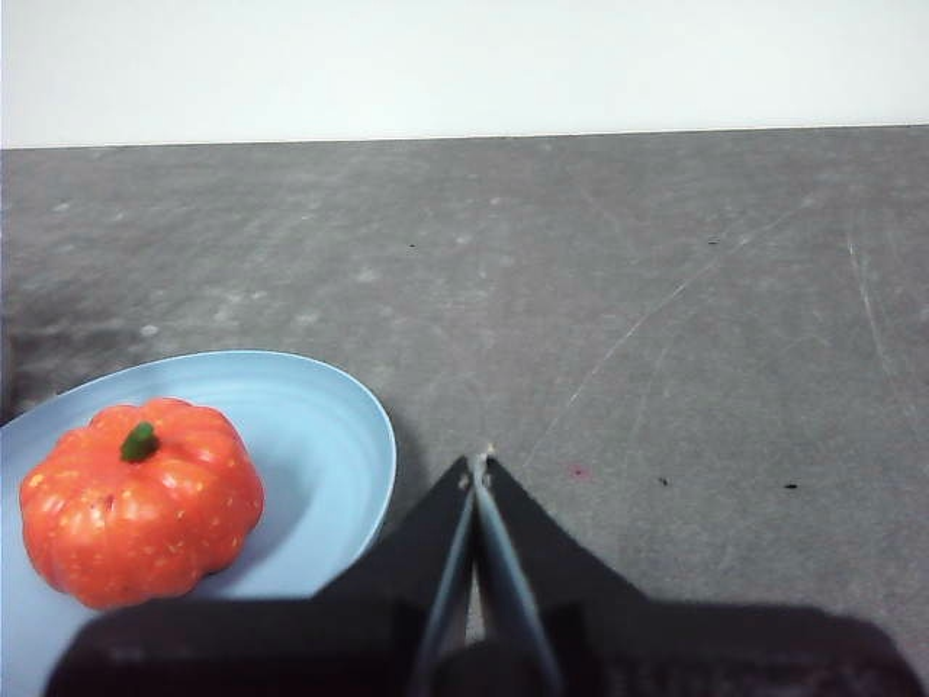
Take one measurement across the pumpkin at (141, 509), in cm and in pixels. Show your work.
Physical size ≈ 7.6 cm
Edges: (86, 425), (193, 587)
Apparent size = √((193 - 86)² + (587 - 425)²) = 194 px
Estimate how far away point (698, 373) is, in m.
0.349
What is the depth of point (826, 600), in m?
0.236
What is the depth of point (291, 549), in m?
0.267
